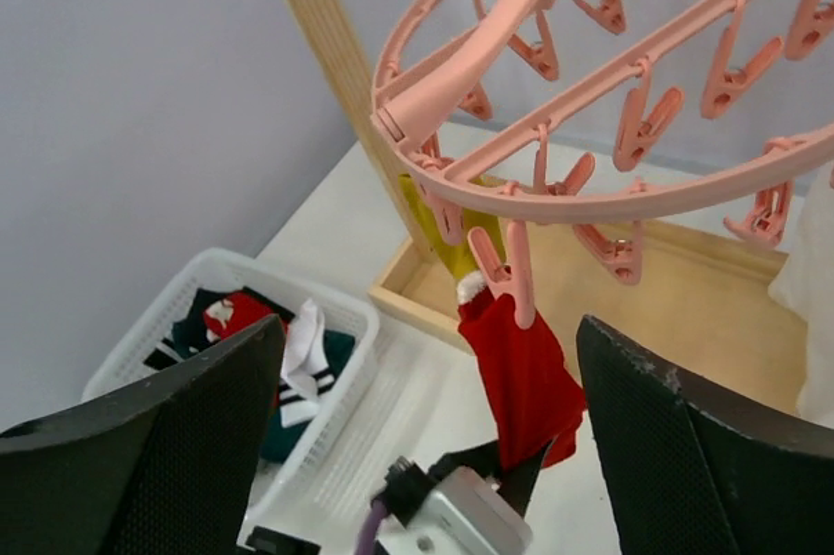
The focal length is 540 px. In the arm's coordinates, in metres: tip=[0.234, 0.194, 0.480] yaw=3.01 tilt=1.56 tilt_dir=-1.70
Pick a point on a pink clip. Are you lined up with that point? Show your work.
Pink clip: pixel (514, 279)
Where the gripper would land, going straight down: below the picture
Offset right in the picture ≈ 0.013 m
Offset up in the picture ≈ 0.084 m
Picture right, in the arm's axes = (cos(yaw), sin(yaw)) = (cos(3.01), sin(3.01)) = (-0.991, 0.131)
Picture up, in the arm's axes = (-sin(yaw), cos(yaw)) = (-0.131, -0.991)
Move = offset right × picture right + offset up × picture up = 0.013 × (-0.991, 0.131) + 0.084 × (-0.131, -0.991) = (-0.024, -0.082) m
Target = tip + move = (0.234, 0.194) + (-0.024, -0.082) = (0.210, 0.112) m
Distance to move = √((-0.024)² + (-0.082)²) = 0.085 m
Lined up (within 0.02 m)? 0.085 ≥ 0.02, so no
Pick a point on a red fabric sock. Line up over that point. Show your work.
Red fabric sock: pixel (539, 403)
Where the gripper would land, going straight down: below the picture
Offset right in the picture ≈ 0.011 m
Offset up in the picture ≈ 0.053 m
Picture right, in the arm's axes = (cos(yaw), sin(yaw)) = (cos(3.01), sin(3.01)) = (-0.991, 0.131)
Picture up, in the arm's axes = (-sin(yaw), cos(yaw)) = (-0.131, -0.991)
Move = offset right × picture right + offset up × picture up = 0.011 × (-0.991, 0.131) + 0.053 × (-0.131, -0.991) = (-0.018, -0.051) m
Target = tip + move = (0.234, 0.194) + (-0.018, -0.051) = (0.216, 0.143) m
Distance to move = √((-0.018)² + (-0.051)²) = 0.054 m
Lined up already (within 0.02 m)? 0.054 ≥ 0.02, so no
